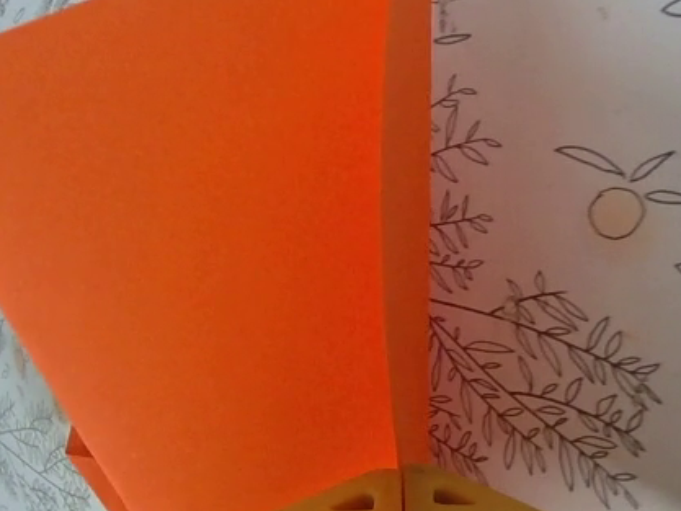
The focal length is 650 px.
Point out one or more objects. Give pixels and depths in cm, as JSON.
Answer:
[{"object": "paper plane", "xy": [221, 203], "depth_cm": 10.2}]

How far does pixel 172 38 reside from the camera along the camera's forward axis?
9.7 centimetres

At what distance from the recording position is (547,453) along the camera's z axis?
0.106 metres

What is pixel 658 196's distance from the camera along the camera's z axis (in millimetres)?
89

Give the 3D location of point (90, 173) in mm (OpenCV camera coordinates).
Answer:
(-38, -13, 103)

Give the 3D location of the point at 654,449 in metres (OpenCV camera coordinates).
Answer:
(0.048, 0.029, 0.093)

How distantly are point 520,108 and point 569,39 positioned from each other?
0.013 metres

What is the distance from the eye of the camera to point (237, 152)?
10.0 cm

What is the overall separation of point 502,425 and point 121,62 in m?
0.086

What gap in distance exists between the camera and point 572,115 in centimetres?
9.7

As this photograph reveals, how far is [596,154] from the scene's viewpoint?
95 millimetres

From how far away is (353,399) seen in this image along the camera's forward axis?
106mm

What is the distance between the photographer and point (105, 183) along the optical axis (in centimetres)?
10.3

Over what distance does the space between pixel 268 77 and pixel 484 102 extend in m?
0.037
